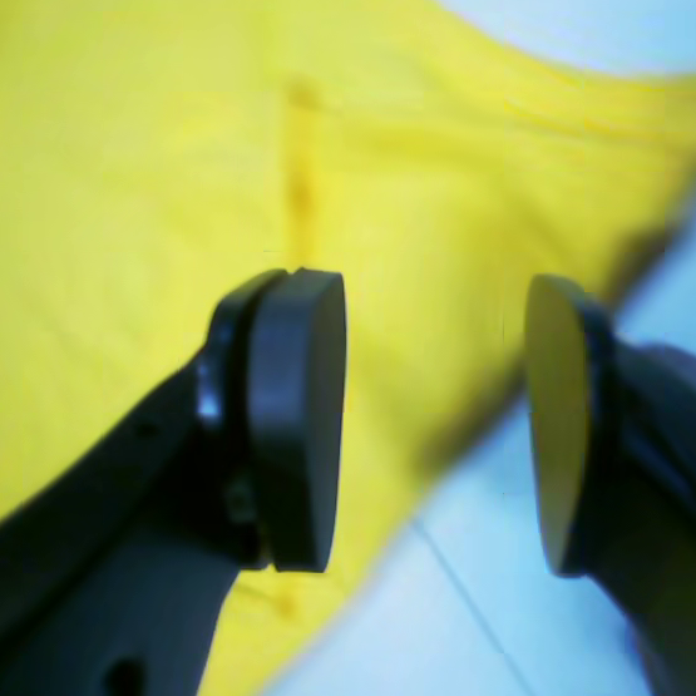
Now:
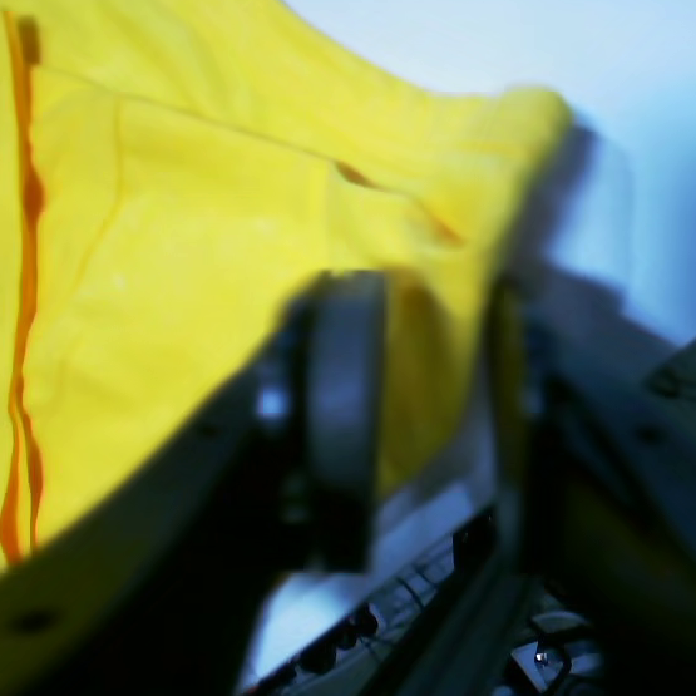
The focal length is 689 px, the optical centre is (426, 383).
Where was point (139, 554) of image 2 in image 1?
on the gripper
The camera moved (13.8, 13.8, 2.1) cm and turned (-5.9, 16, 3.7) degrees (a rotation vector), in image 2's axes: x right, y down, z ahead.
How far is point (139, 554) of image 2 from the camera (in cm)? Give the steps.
In image 1: it moves with the camera, so can't triangulate
Depth ~ 6.5 cm
